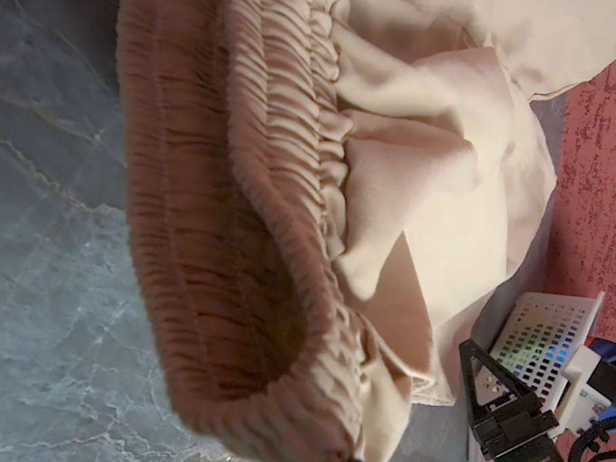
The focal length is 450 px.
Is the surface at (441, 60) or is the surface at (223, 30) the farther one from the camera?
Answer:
The surface at (441, 60)
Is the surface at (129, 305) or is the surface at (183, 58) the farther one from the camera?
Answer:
The surface at (129, 305)
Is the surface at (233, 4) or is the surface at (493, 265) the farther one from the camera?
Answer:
The surface at (493, 265)
